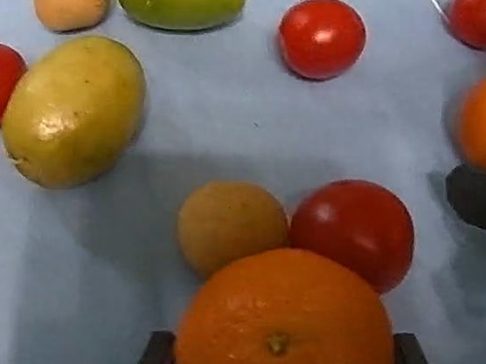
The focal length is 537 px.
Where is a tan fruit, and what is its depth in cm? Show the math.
Location: (232, 224)
Opposite edges: (177, 244), (278, 201)
Span in the image = sqrt((278 - 177)**2 + (244 - 201)**2) = 110 px
Real span ~ 2.7 cm
Depth = focal length * real span / span in the image = 537 * 2.7 / 110 = 13.2 cm
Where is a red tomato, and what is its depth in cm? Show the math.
Location: (352, 232)
Opposite edges: (304, 199), (413, 257)
Span in the image = sqrt((413 - 304)**2 + (257 - 199)**2) = 123 px
Real span ~ 3.1 cm
Depth = focal length * real span / span in the image = 537 * 3.1 / 123 = 13.5 cm
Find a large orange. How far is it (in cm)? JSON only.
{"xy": [284, 353], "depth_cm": 9.3}
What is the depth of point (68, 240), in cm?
13.2
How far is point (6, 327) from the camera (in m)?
0.116
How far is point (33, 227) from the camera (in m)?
0.131
